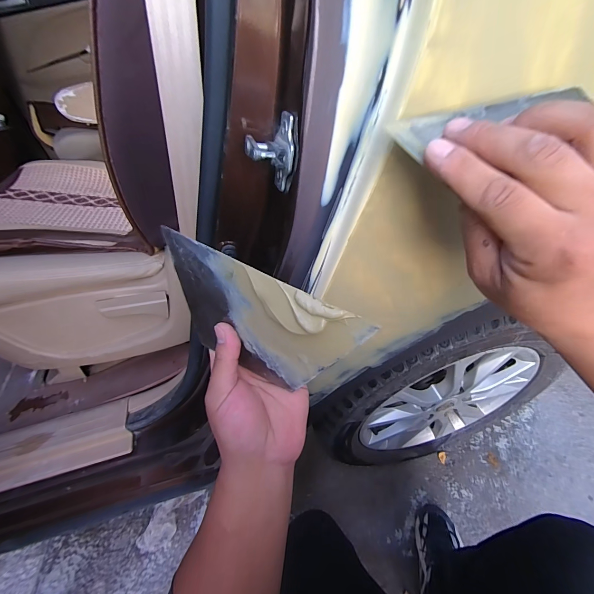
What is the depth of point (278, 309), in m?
0.237
